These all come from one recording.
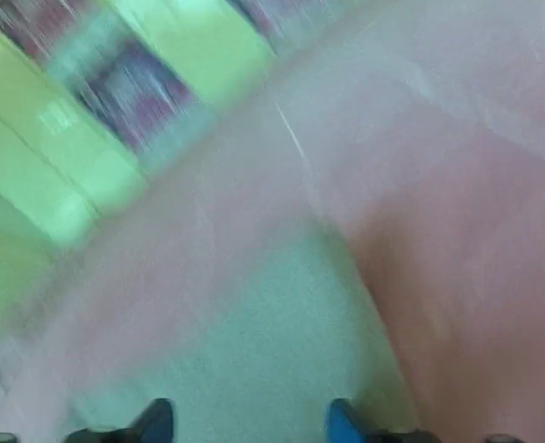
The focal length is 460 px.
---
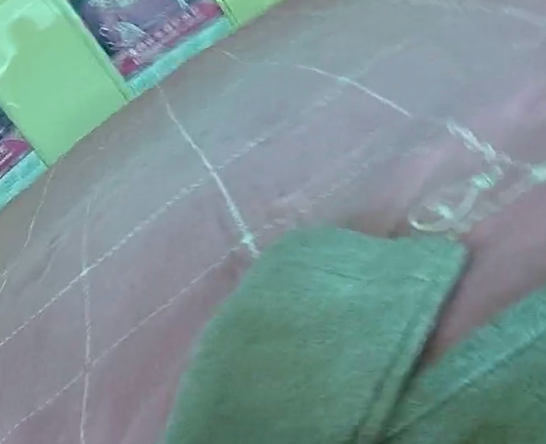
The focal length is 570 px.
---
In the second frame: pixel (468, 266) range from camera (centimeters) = 22.1
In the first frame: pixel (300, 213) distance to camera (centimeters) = 42.7
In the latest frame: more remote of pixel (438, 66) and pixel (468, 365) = pixel (438, 66)
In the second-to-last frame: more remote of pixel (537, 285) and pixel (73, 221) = pixel (73, 221)
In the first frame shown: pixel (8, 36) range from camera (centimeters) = 171.5
